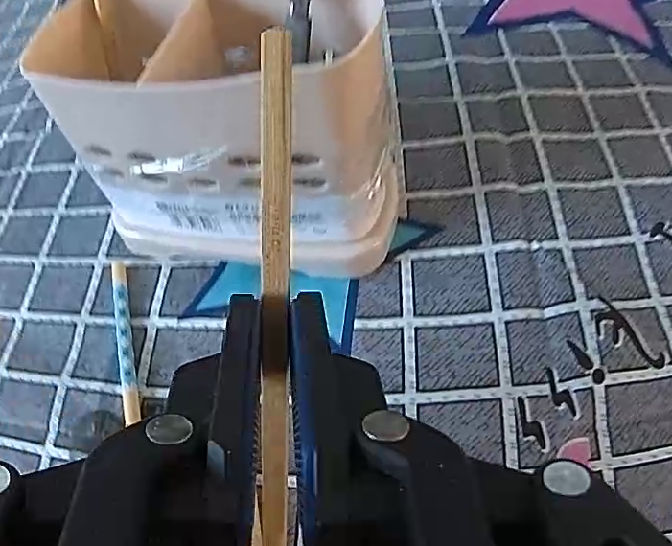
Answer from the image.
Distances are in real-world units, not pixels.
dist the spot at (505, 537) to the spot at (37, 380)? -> It comes to 273mm.
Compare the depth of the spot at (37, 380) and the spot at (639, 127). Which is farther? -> That would be the spot at (639, 127).
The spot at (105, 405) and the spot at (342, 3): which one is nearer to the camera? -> The spot at (342, 3) is nearer the lens.
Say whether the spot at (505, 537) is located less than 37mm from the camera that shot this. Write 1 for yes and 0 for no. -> 0
